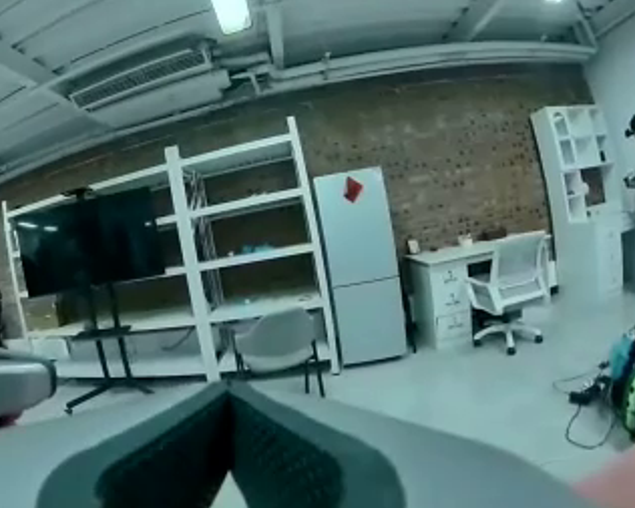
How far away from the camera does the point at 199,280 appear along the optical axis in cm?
221.8

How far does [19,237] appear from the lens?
168.3 cm

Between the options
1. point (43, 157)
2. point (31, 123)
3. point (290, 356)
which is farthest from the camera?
point (43, 157)

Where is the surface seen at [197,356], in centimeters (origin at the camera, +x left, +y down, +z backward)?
(102.8, 93.3, -248.5)

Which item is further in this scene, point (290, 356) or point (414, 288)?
point (414, 288)

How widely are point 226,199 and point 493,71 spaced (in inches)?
126.30

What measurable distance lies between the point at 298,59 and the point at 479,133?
198.6 cm

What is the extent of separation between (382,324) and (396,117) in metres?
1.958

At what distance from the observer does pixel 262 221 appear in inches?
111.42

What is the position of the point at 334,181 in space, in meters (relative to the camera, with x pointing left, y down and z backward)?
(-0.136, -0.535, -2.261)

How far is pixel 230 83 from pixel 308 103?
0.816 meters

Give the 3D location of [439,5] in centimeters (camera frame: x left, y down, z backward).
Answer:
(-122.7, -218.9, -230.7)

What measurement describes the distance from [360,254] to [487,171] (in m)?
1.782

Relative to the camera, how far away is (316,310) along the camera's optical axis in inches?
110.25

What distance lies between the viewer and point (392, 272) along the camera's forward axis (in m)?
2.349

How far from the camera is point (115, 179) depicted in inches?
80.76

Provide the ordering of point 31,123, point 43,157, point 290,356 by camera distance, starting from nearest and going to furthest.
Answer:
1. point 290,356
2. point 31,123
3. point 43,157

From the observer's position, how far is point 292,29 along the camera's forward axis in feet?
7.469

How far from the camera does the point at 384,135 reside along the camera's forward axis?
9.515 ft

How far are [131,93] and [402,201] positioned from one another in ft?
8.682

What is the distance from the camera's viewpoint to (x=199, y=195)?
2667mm

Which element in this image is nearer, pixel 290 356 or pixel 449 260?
pixel 290 356
